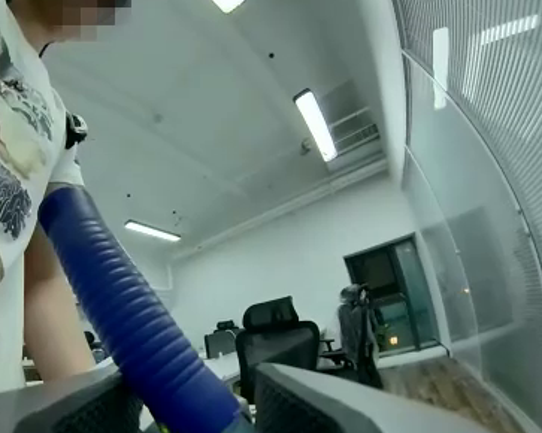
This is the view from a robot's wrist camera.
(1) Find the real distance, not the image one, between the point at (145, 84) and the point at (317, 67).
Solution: 2.23 meters
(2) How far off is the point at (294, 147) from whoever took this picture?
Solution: 4.09 meters
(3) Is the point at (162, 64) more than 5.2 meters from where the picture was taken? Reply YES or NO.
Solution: NO
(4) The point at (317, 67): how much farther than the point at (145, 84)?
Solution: 0.70 meters
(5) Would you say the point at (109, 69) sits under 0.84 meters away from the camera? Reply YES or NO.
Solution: NO
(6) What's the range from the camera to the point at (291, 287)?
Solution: 4.20 meters
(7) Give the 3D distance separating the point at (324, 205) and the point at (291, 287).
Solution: 1.64 meters
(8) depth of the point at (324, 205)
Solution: 4.42 meters
